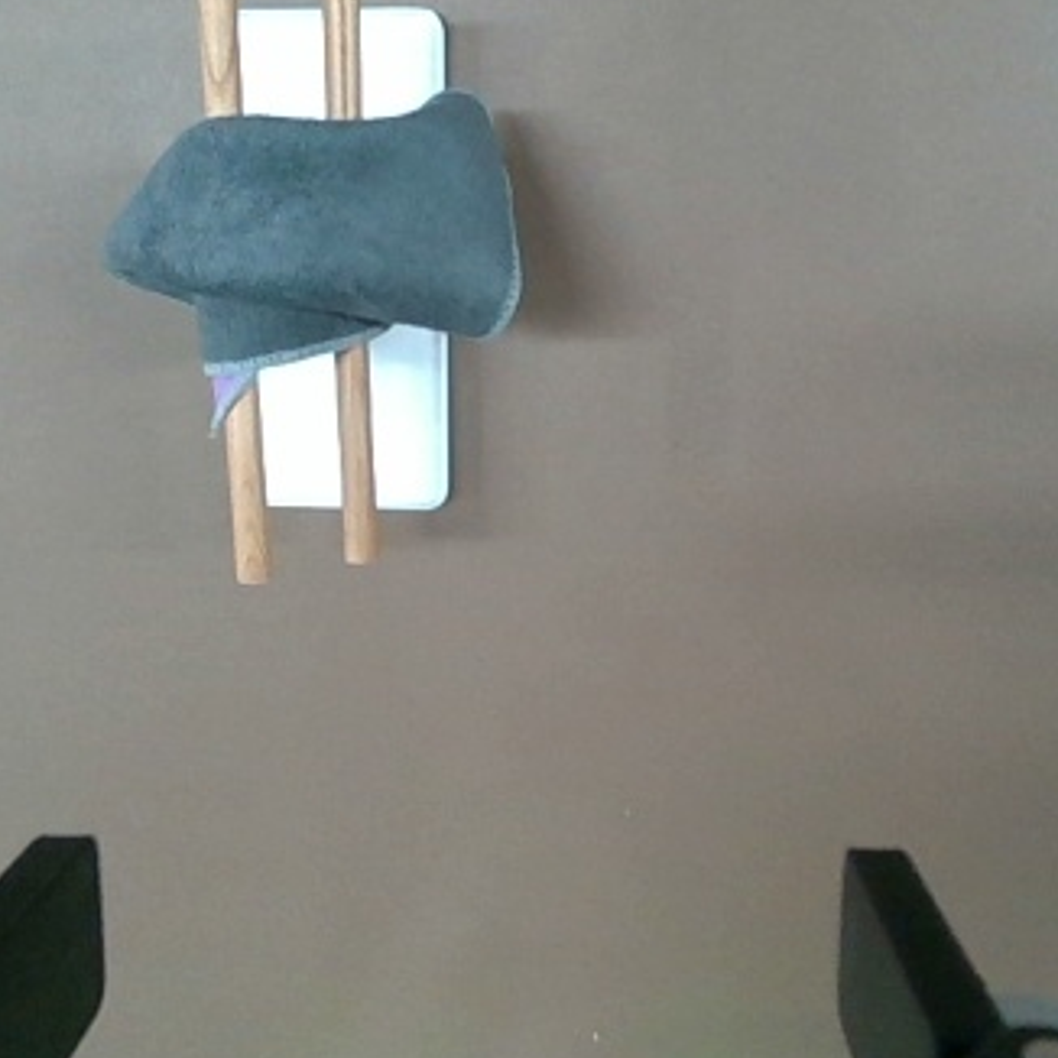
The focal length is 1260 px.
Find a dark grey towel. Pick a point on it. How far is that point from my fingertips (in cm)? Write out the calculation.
Where the fingertips would meet: pixel (476, 917), depth ~ 16.4 cm
Dark grey towel: pixel (309, 235), depth ~ 47.4 cm
Forward = object depth - fingertip depth = 47.4 - 16.4 = 31.0 cm
Right of the fingertips ~ -8.2 cm
Down from the fingertips ~ -14.0 cm
Distance = sqrt(forward**2 + right**2 + down**2) = sqrt(31.0**2 + (-8.2)**2 + (-14.0)**2) = 35.0 cm
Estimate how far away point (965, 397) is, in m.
0.61
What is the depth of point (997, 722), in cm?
63.7
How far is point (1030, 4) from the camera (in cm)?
57.1
